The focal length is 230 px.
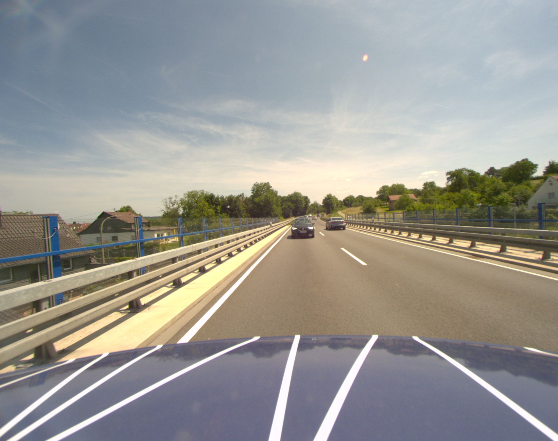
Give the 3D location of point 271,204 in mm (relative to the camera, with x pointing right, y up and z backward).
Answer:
(-1756, 4438, -63104)

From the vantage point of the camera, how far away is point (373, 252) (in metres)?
9.57

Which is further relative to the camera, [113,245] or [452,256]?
[113,245]

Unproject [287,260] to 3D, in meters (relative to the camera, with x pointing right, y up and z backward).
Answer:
(0.39, -1.59, -9.19)

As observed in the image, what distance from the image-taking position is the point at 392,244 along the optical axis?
38.4 feet

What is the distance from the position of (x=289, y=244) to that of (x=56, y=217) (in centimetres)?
2346

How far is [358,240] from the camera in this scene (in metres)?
14.7

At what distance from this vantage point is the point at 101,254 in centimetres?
476

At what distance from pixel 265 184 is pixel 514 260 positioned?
62471mm

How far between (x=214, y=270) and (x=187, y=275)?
2.29 metres

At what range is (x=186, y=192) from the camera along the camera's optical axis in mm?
82294

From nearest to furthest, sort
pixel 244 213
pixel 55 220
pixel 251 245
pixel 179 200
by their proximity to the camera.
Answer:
1. pixel 251 245
2. pixel 55 220
3. pixel 244 213
4. pixel 179 200

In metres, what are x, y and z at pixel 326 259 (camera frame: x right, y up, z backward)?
(1.84, -1.48, -8.64)

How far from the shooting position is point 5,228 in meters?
19.7

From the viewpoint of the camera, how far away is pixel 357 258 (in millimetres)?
8437

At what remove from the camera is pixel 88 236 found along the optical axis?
179ft

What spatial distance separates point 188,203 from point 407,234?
2921 inches

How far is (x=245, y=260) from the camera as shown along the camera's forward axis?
29.9 ft

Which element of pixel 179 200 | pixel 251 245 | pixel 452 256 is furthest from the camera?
pixel 179 200

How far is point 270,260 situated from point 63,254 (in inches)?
792

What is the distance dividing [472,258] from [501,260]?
87cm

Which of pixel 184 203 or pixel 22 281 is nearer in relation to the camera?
pixel 22 281

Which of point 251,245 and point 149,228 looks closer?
point 251,245
